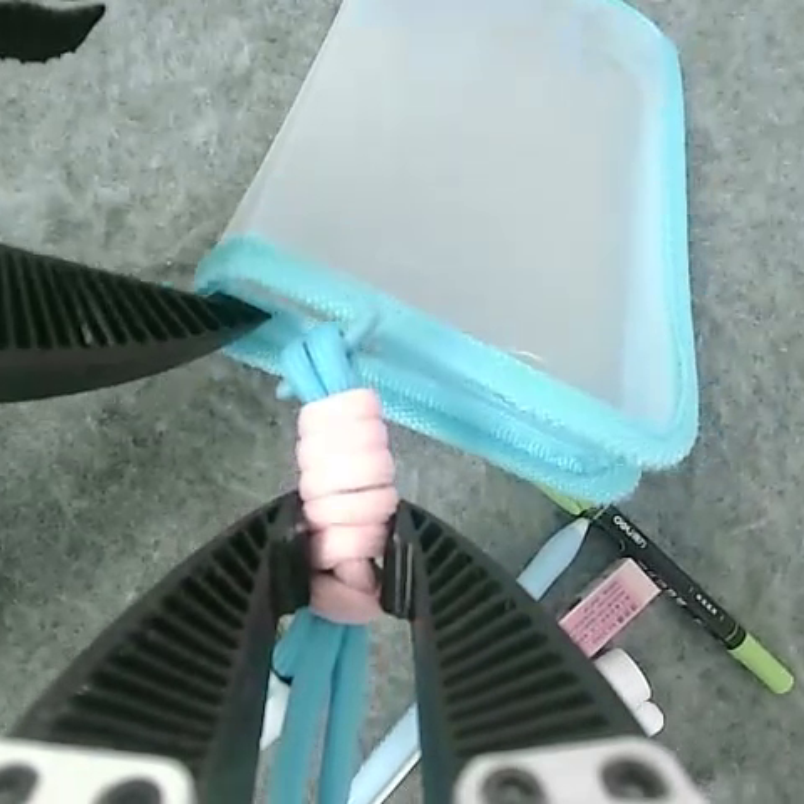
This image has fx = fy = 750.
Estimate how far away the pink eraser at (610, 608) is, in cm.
25.5
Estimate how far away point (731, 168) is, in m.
0.289
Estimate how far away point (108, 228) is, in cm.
25.6
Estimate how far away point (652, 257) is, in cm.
27.1
